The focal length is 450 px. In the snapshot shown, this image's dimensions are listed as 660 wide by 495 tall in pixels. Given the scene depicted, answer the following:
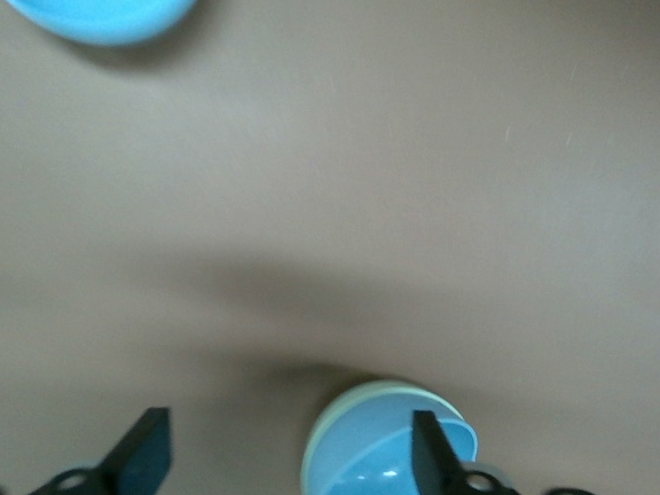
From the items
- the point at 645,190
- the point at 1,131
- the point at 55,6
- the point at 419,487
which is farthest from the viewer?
the point at 645,190

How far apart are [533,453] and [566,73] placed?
0.340 metres

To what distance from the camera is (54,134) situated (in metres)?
0.307

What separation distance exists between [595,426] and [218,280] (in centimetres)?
38.0

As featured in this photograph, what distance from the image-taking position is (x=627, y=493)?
443 millimetres

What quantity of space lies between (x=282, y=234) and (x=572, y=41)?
28.3cm

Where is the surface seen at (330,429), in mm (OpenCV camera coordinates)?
(0, 129, 312)

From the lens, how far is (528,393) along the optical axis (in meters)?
0.406

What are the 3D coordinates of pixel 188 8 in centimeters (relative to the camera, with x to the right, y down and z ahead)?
(-9.1, -15.3, 28.2)

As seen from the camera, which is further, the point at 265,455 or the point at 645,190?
the point at 645,190

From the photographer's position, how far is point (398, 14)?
33.9cm

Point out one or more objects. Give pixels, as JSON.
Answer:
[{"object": "blue bowl", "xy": [372, 484]}]

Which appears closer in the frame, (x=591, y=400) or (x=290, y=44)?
(x=290, y=44)

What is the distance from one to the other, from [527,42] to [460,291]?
20.8 cm

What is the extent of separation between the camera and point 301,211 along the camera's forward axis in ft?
1.137

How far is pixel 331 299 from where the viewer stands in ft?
1.184

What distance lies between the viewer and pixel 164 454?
146 mm

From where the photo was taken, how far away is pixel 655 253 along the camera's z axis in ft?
1.342
